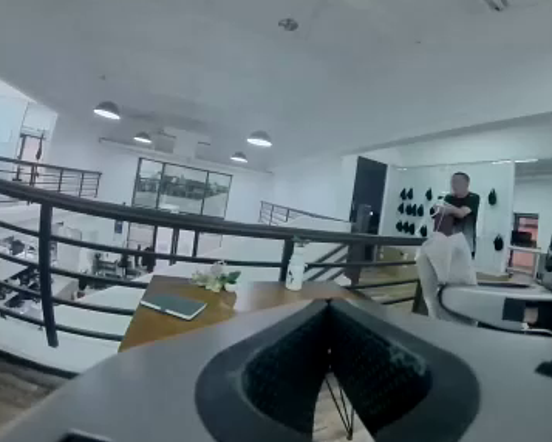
Camera distance of pixel (x=373, y=173) in feet? Roughly is fine. Write numbers in words.
Answer:
Fifteen feet.
Camera distance of pixel (x=494, y=124) in feet? Roughly is fine. Write numbers in words.
Answer:
Five feet.
Camera distance of pixel (x=478, y=22) in feet? Roughly is fine. Write numbers in words.
Answer:
Five feet.
Camera distance of pixel (x=313, y=16) in feet? Roughly is fine. Write numbers in words.
Answer:
Seven feet.
Camera distance of pixel (x=416, y=67) in feet? Roughly is fine. Write numbers in words.
Answer:
Seven feet.
